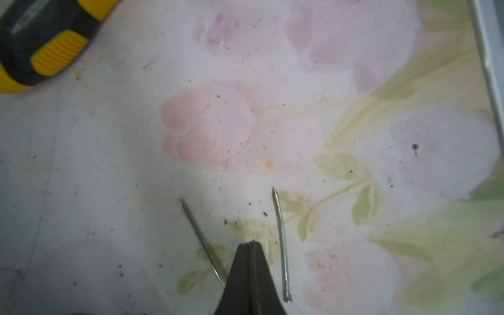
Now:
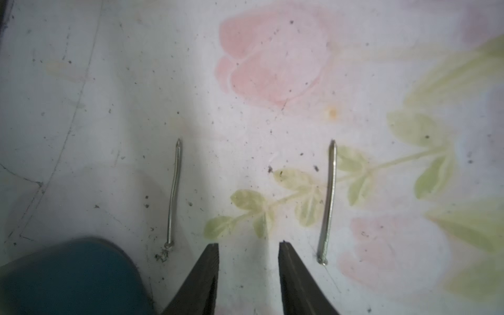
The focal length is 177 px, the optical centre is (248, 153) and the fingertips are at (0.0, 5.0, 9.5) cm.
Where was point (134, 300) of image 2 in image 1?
out of view
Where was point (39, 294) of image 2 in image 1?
out of view
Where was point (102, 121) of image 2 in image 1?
[70, 203]
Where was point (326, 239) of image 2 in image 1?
[286, 276]
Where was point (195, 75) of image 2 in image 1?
[146, 151]
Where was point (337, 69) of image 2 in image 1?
[263, 128]
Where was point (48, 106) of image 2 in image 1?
[19, 199]
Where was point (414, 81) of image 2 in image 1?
[328, 127]
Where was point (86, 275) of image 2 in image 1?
out of view
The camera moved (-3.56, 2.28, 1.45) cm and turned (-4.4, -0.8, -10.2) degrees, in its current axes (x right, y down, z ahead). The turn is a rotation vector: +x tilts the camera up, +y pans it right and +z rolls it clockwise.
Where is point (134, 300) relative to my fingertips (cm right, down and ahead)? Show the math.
In image 1: out of view, so can't triangulate
Depth by eye ~ 12.5 cm
Right of the camera ~ -8.1 cm
Down from the camera ~ 9.7 cm
Offset = (right, down, depth) - fingertips = (-8.1, 9.7, 12.5) - (0.0, 5.0, 9.5) = (-8.1, 4.7, 3.0) cm
Between the fingers? no
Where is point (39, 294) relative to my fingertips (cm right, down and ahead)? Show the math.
In image 1: out of view, so can't triangulate
Depth by eye ~ 8.8 cm
Right of the camera ~ -10.5 cm
Down from the camera ~ 6.6 cm
Offset = (right, down, depth) - fingertips = (-10.5, 6.6, 8.8) - (0.0, 5.0, 9.5) = (-10.5, 1.6, -0.7) cm
Between the fingers? no
